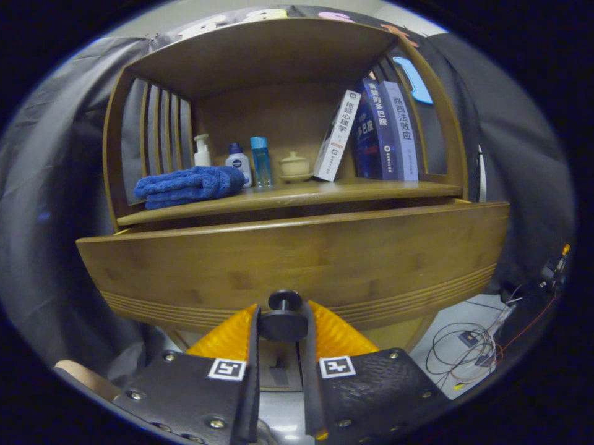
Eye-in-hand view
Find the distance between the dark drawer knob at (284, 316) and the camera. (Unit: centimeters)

Approx. 11.7 cm

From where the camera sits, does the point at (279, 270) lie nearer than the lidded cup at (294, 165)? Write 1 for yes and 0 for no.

1

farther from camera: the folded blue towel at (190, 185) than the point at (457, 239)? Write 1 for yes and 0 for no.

1

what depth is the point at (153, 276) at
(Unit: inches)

Approx. 5.8 in

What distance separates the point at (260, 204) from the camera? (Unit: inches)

Approx. 8.9 in

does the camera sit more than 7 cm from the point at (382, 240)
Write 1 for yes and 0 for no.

1

